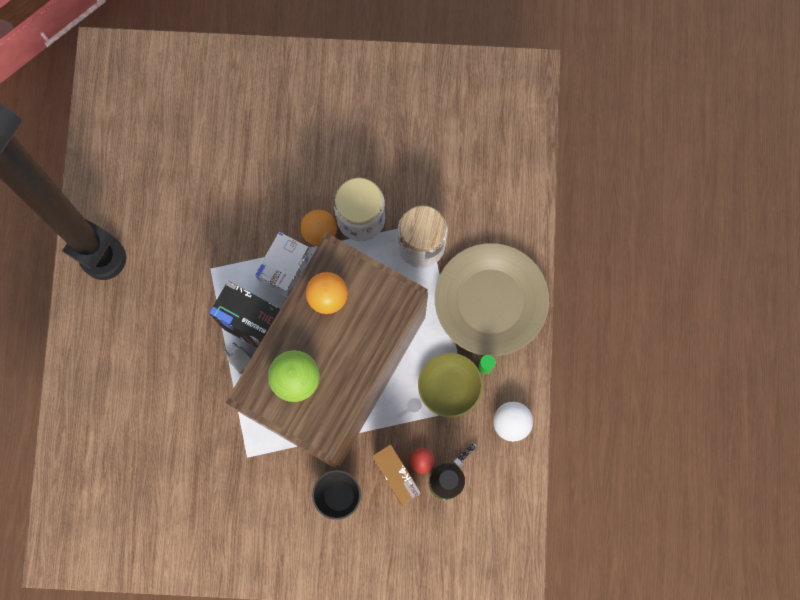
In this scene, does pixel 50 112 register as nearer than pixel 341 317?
No

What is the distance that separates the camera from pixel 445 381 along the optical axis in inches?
83.61

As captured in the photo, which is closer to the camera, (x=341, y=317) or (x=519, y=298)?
(x=341, y=317)

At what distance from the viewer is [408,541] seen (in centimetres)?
208.0

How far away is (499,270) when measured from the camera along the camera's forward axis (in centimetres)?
215.9

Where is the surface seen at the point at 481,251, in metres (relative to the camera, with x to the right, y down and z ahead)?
(0.143, -0.085, 2.150)

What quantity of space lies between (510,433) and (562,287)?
93.2 centimetres

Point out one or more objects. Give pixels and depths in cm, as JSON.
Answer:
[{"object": "bowl", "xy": [450, 385], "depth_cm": 212.2}, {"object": "ball", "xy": [513, 421], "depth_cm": 204.9}]

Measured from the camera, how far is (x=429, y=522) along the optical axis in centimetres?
208.5

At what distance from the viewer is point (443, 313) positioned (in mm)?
2131

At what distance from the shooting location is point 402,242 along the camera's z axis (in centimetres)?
205.5

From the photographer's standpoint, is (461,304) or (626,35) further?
(626,35)

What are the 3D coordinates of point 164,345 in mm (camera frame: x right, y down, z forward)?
(-410, 79, 2140)

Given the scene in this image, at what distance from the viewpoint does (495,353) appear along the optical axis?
6.935 ft

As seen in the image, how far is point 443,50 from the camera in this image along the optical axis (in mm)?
2236

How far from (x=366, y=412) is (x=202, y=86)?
67.9 centimetres

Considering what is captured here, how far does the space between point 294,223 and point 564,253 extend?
960 millimetres

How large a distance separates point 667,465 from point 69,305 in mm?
1439
